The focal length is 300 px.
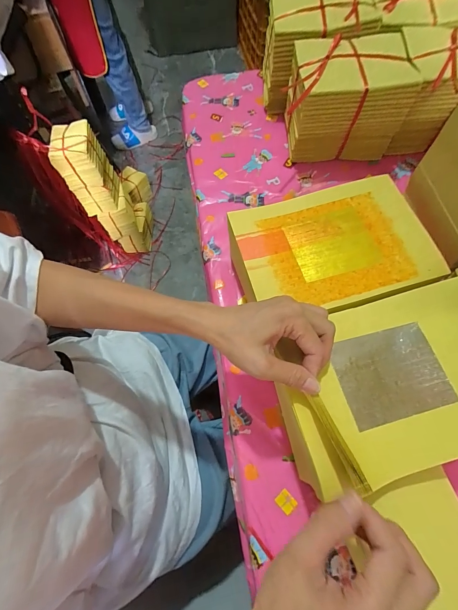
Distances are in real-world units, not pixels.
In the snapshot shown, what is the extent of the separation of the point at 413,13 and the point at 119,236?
108.7 centimetres

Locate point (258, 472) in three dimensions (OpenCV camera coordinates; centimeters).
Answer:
(3.4, 19.7, 35.1)

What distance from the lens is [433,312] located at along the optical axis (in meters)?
0.32

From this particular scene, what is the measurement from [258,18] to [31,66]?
39.95 inches

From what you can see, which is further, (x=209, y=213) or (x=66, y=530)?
(x=209, y=213)

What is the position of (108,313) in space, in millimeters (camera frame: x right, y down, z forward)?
(-123, 8, 304)

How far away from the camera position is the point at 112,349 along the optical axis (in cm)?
53.2

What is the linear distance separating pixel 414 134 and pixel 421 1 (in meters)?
0.19

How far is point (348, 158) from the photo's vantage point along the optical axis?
519 millimetres

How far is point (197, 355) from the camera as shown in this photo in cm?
58.8

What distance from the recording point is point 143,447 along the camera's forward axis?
0.41m

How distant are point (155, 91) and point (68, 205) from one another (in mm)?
1022

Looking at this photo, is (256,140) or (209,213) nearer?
(209,213)

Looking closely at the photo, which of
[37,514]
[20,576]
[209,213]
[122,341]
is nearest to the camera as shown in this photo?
[20,576]

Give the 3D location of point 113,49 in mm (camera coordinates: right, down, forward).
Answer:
(-447, -991, 1161)

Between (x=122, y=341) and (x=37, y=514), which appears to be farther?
(x=122, y=341)

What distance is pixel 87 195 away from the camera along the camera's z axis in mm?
1049

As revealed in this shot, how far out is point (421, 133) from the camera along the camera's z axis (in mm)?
489

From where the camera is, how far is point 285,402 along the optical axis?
1.236 feet

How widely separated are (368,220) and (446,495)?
31.1 cm

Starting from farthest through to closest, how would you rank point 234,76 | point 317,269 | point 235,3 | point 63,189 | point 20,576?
1. point 235,3
2. point 63,189
3. point 234,76
4. point 317,269
5. point 20,576

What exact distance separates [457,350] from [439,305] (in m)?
0.05

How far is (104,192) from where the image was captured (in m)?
1.05
